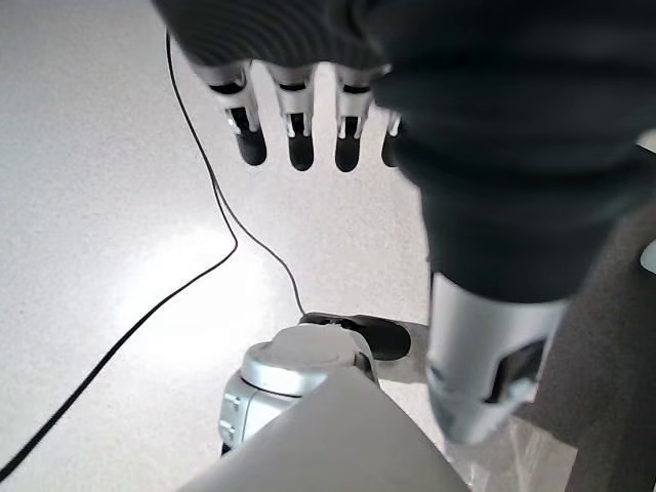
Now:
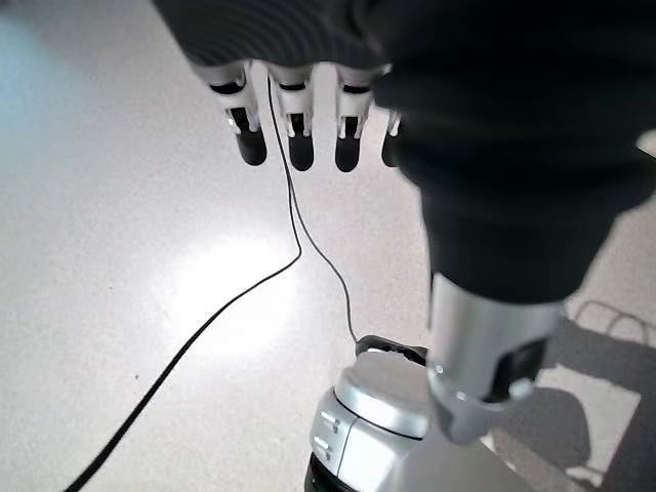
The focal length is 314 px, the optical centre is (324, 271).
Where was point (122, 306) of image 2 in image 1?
[38, 330]
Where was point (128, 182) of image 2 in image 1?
[23, 193]
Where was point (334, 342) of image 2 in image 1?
[276, 327]
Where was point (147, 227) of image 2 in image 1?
[52, 239]
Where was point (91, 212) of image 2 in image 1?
out of view
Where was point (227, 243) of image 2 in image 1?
[147, 244]
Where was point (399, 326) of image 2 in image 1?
[337, 300]
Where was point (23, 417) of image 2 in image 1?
out of view
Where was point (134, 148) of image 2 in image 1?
[25, 153]
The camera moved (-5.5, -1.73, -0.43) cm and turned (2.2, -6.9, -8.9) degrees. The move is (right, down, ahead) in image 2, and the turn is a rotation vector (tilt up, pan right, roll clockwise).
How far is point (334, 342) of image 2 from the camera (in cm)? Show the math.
In image 1: (276, 327)
Lens distortion: small
Without the rotation = (276, 327) rotated by (-2.2, 6.9, 8.9) degrees = (305, 334)
Disparity in x = 305 - 334 = -29 px
Pixels from centre = 305 - 324 = -19 px
Depth = (focal length * move right - pixels from centre * move ahead) / disparity = (314 * (-5.5) - (-19) * (-0.43)) / (-29) = (-1727 - 8.17) / (-29) = -1735.17 / (-29) = 59.8 cm
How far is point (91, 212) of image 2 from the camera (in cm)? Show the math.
In image 1: out of view, so can't triangulate
Depth ≈ 75.7 cm
